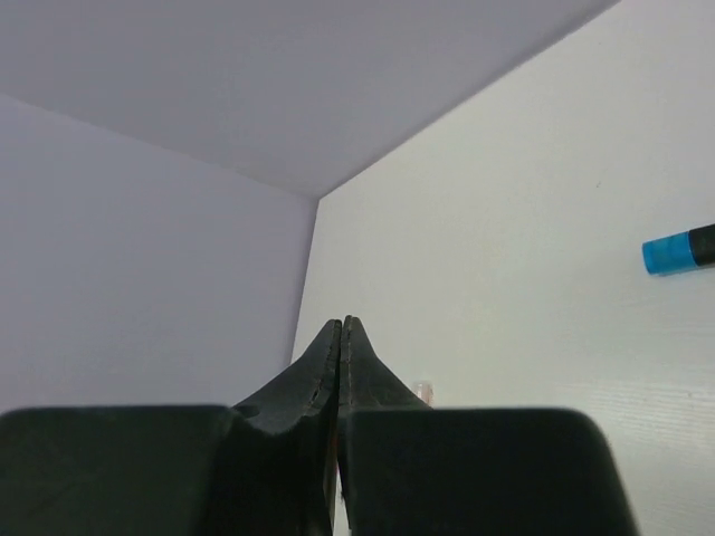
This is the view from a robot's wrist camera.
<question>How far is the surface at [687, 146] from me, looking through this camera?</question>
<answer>Around 33.5 cm</answer>
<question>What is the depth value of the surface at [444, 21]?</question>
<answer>Around 48.9 cm</answer>
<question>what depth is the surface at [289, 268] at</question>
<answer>Around 93.6 cm</answer>
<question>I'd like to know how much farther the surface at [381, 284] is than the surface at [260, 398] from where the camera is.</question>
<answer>Around 60.0 cm</answer>
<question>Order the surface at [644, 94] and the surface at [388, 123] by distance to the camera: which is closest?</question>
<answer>The surface at [644, 94]</answer>
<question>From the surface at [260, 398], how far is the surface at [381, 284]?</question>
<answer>Around 60.3 cm</answer>
